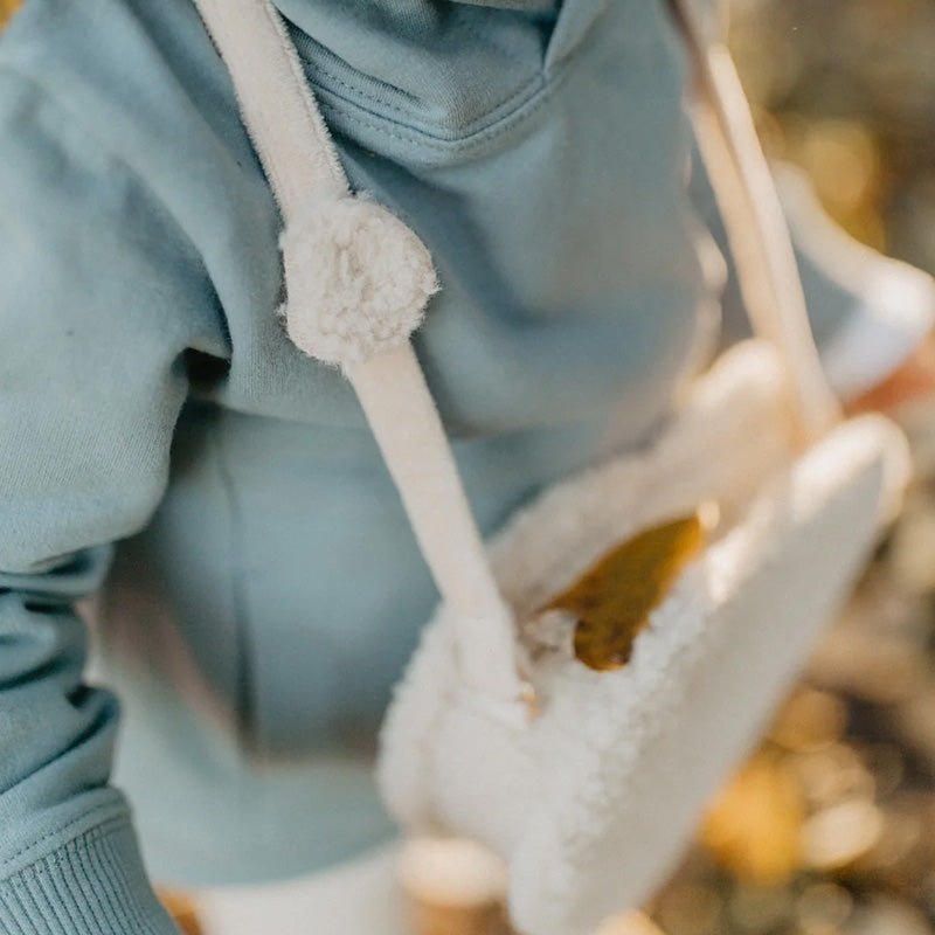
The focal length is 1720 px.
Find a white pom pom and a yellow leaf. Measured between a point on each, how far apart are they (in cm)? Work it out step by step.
White pom pom: pixel (353, 281), depth ≈ 46.3 cm
Yellow leaf: pixel (627, 590), depth ≈ 53.5 cm
Difference in the image plane ≈ 12.0 cm
Depth difference = 53.5 - 46.3 = 7.2 cm
Distance = sqrt(difference in the image plane^2 + depth difference^2) = sqrt(12.0^2 + 7.2^2) = 14.0 cm
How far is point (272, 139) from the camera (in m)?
0.460
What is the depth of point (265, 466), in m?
0.543
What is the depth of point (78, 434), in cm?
46.4
